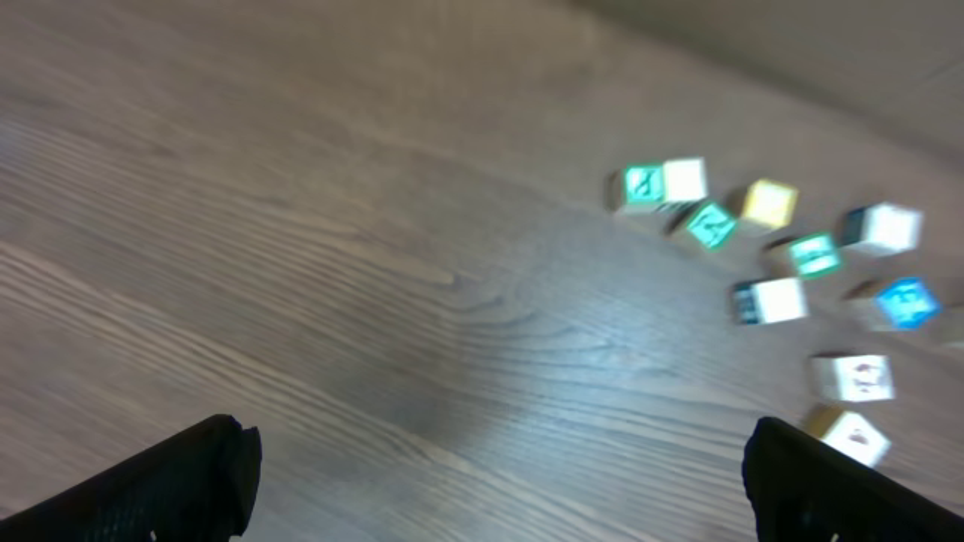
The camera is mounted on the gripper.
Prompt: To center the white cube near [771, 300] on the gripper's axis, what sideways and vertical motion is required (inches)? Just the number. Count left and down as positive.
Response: -8.2, 3.9

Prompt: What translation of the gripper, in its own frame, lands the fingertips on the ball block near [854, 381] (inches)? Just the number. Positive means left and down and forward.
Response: -10.4, 5.8, 8.1

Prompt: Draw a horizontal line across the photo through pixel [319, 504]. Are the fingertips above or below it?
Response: above

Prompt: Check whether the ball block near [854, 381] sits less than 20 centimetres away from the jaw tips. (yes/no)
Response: no

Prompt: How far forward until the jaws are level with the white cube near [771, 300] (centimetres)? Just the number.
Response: 23.7

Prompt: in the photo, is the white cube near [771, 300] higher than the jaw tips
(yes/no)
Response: yes

